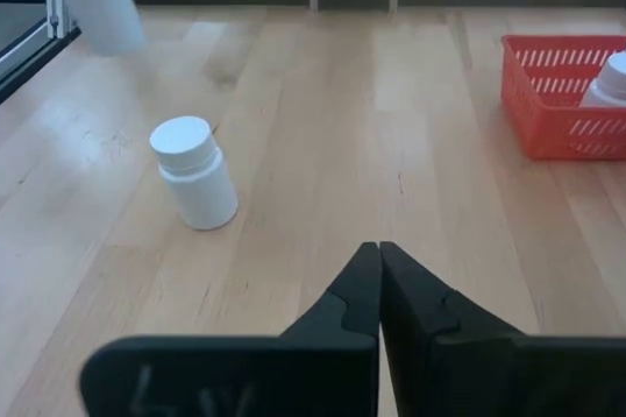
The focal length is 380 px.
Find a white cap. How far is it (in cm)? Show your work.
Location: (182, 142)
Endpoints: (157, 153), (210, 132)
Size in pixels = √((210 − 157)² + (153 − 132)²) = 57 px
Physical size ≈ 3.3 cm
Distance = focal length × physical size / size in pixels = 380 × 3.3 / 57 = 22.0 cm
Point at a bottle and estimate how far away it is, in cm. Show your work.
Location: (194, 172)
Endpoints: (171, 120), (219, 225)
Size in pixels = √((219 − 171)² + (225 − 120)²) = 115 px
Physical size ≈ 7.6 cm
Distance = focal length × physical size / size in pixels = 380 × 7.6 / 115 = 25.1 cm
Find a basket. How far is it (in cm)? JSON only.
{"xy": [567, 131], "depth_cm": 28.3}
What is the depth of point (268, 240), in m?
0.262
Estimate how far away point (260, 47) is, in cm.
45.1
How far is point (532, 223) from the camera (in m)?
0.269
